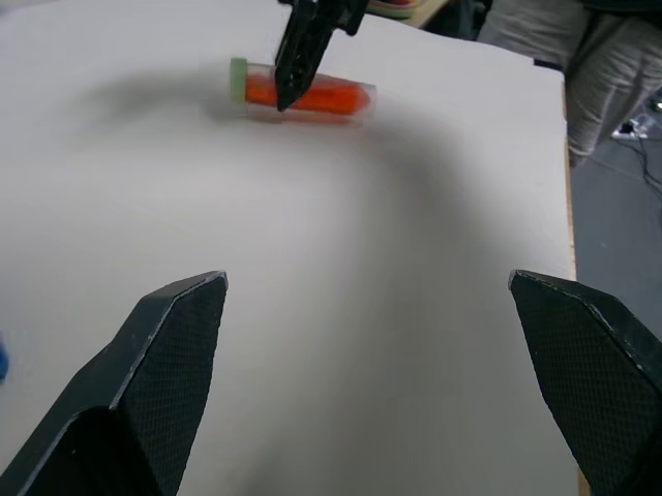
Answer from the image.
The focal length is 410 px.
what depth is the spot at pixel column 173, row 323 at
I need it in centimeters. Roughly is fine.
7 cm

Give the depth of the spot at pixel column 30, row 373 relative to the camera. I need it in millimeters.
160 mm

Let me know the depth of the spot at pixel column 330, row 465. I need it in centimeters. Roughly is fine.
15 cm

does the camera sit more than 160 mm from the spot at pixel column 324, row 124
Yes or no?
Yes

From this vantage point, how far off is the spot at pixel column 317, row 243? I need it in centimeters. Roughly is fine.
23 cm

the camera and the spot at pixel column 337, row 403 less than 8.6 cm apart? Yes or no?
No

